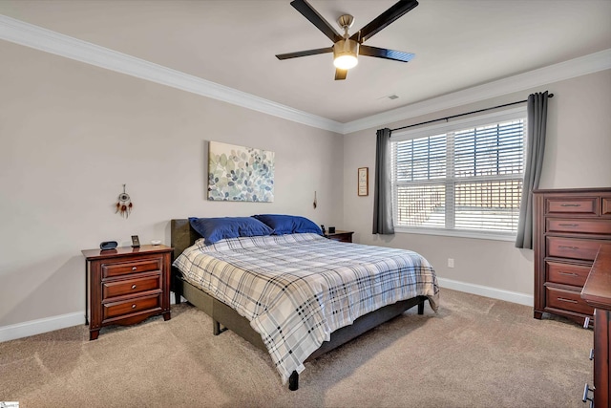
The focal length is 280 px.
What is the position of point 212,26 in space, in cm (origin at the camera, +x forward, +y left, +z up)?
(241, 79, 151)

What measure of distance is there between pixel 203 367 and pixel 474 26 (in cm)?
344

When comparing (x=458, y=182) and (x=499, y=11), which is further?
(x=458, y=182)

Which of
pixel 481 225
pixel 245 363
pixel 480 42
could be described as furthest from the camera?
pixel 481 225

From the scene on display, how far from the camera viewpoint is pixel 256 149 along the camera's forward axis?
4.08m

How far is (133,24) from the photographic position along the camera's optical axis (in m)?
2.42

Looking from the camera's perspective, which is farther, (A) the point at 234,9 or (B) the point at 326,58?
(B) the point at 326,58

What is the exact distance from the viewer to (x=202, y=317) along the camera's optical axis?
2.92 meters

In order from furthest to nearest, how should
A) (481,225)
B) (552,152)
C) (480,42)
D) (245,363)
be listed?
(481,225) → (552,152) → (480,42) → (245,363)

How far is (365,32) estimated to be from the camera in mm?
2125

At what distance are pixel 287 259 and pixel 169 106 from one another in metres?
2.30

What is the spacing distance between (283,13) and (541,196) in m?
2.98

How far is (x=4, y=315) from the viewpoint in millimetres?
2430

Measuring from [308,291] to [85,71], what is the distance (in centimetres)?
305

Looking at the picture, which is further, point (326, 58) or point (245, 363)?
point (326, 58)

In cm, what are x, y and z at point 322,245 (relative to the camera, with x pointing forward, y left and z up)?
(357, -21, -52)

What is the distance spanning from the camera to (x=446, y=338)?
2.49m

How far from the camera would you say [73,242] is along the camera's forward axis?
9.01 feet

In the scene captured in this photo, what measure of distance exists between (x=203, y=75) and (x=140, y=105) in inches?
31.0

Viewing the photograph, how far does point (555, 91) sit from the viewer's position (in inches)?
124

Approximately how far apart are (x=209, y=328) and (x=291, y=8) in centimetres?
283

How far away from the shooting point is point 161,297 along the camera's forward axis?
2811 millimetres

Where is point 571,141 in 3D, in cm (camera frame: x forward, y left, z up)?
(305, -286, 67)
